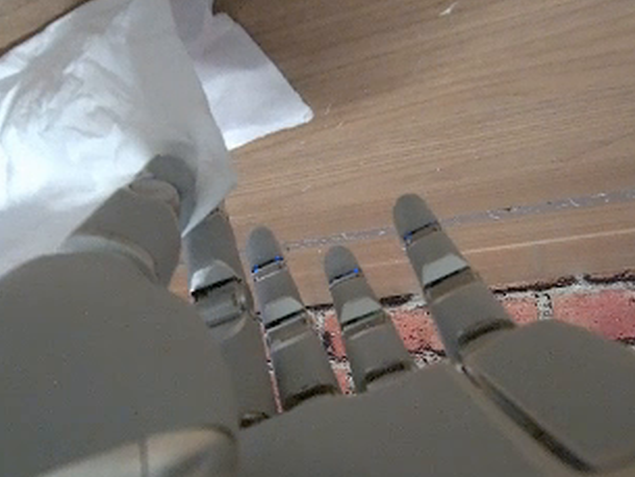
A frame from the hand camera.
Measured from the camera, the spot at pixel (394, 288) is 589 mm away.
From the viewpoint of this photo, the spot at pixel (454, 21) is 188 mm away.
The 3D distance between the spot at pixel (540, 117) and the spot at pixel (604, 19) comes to 64 mm.
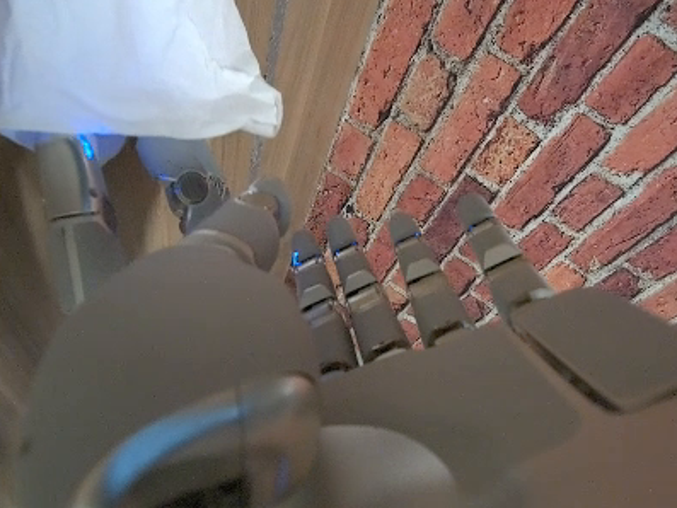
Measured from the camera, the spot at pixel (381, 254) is 753 mm away.
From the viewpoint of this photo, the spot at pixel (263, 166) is 406 mm away.
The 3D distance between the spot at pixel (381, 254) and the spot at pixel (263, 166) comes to 394 mm.
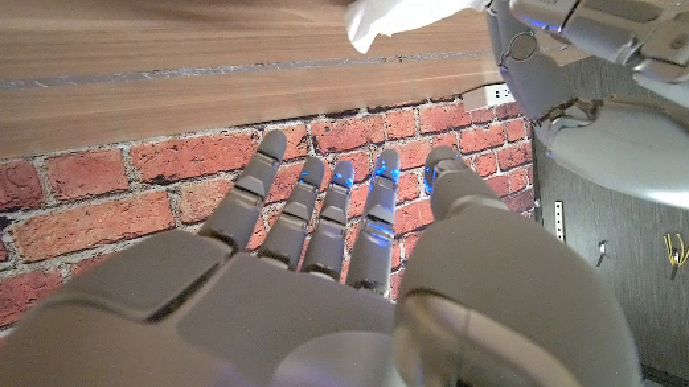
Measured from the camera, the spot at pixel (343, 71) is 352 mm away.
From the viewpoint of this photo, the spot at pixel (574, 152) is 155 mm away.
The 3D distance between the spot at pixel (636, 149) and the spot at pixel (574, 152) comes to 23 mm.
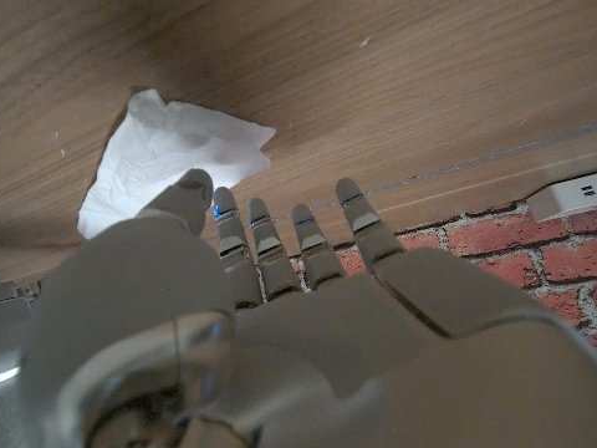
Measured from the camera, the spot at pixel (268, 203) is 363 mm away.
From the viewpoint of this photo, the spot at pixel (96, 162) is 193 mm away.
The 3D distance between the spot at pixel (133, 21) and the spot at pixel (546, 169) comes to 595 mm.
